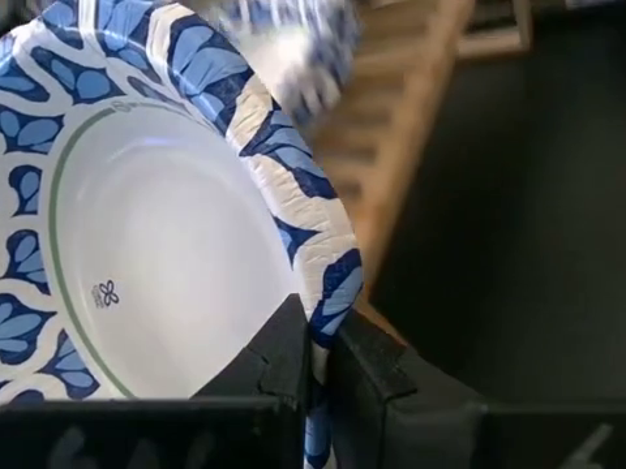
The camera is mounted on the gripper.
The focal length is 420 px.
Prompt: How far from the camera would you say the spot at pixel 271,266 is, in cm? No need to be exact.
Response: ~13 centimetres

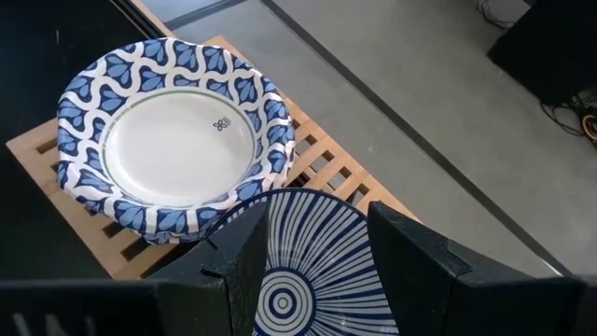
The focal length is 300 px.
Prompt: How far from the camera would you say the spot at pixel 492,189 is, in cm? No need to be exact.
Response: ~168 centimetres

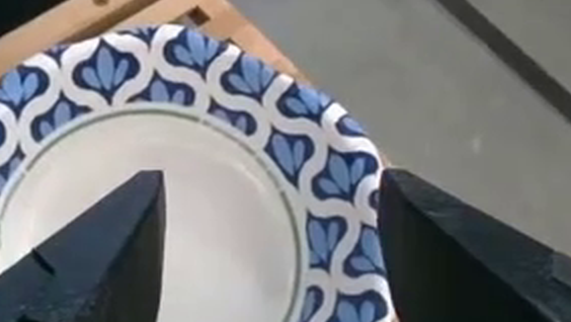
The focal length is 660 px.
Prompt: How far from the camera would you say the spot at pixel 537,156 is, in cm? No need to be exact.
Response: ~162 centimetres

